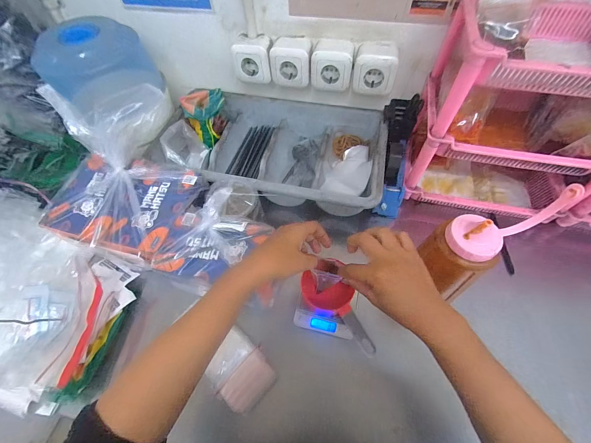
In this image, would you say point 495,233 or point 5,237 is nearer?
point 495,233

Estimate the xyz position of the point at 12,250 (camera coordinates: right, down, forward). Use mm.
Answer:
(-514, 52, 488)

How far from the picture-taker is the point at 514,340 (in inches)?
18.37

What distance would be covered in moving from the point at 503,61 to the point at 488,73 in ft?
0.07

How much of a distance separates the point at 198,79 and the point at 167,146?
0.22 m

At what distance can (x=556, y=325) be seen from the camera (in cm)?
47.6

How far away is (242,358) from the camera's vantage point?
440mm

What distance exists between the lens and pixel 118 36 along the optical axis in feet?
1.66

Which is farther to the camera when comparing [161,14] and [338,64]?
[161,14]

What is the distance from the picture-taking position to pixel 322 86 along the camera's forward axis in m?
0.57

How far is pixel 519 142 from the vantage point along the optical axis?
49.2 centimetres

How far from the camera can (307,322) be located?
470mm

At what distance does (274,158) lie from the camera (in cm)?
62.0

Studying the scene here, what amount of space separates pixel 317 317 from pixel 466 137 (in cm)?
42.7

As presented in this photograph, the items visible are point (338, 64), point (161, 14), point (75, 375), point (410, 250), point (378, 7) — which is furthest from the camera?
point (161, 14)

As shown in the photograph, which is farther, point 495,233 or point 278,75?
point 278,75

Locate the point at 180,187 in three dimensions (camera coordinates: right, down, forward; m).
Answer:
(-0.216, -0.064, 0.507)

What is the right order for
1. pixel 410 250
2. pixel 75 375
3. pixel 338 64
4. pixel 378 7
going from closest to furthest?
1. pixel 410 250
2. pixel 75 375
3. pixel 378 7
4. pixel 338 64

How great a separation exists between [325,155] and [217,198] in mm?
305

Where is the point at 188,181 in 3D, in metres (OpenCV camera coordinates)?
(-0.204, -0.076, 0.513)

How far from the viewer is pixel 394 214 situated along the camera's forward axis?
561 mm

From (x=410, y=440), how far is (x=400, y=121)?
60.9 cm

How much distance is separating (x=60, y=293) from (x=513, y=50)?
811 mm
